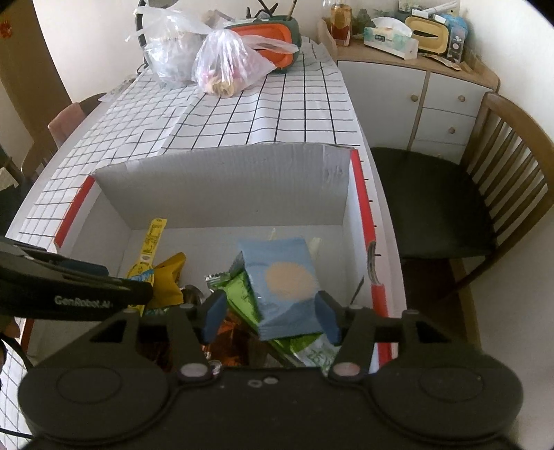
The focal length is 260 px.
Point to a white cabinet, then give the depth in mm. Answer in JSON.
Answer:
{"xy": [416, 99], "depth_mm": 632}

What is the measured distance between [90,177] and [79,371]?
262 millimetres

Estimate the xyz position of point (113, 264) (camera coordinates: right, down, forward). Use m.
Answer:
(-0.194, 0.035, 0.269)

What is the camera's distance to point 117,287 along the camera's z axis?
0.420 feet

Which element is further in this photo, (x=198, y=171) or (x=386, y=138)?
(x=386, y=138)

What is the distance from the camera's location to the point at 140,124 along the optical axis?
49.3 cm

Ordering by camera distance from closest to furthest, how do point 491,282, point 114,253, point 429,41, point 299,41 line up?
1. point 114,253
2. point 299,41
3. point 429,41
4. point 491,282

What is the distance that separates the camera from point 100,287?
11.2 cm

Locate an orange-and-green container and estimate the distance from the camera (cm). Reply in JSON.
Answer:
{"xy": [273, 37], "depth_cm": 45.4}

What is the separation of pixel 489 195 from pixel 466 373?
0.918 m

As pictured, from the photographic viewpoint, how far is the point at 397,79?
1.942 feet

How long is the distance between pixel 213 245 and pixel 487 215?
2.775 feet

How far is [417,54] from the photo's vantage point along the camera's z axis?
0.563 meters

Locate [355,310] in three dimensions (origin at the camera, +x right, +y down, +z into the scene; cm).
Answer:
(3.1, 2.8, 9.0)

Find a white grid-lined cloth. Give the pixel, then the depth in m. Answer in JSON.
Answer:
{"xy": [277, 114], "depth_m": 0.433}

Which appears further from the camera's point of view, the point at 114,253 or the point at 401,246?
the point at 401,246

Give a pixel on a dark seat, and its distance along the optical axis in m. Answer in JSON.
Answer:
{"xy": [449, 193], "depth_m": 0.686}

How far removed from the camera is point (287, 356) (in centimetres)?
16.4

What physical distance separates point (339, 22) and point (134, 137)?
663mm

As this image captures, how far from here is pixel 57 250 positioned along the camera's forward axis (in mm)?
182

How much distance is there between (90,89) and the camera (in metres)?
0.880
